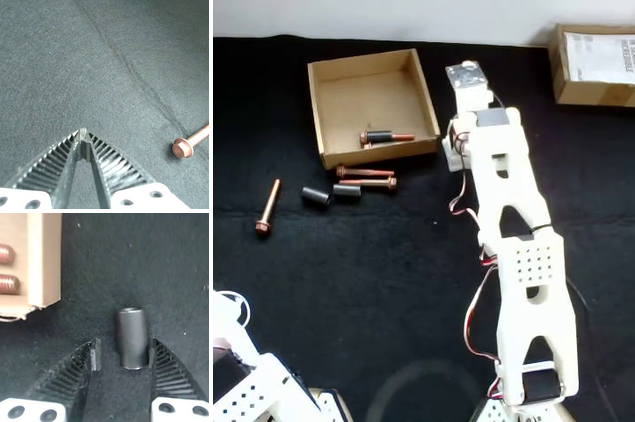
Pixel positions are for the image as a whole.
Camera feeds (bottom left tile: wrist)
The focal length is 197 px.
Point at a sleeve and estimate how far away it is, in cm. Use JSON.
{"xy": [132, 335], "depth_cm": 13.1}
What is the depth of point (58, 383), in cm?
9.4
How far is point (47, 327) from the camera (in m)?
0.143
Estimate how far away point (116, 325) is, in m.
0.143
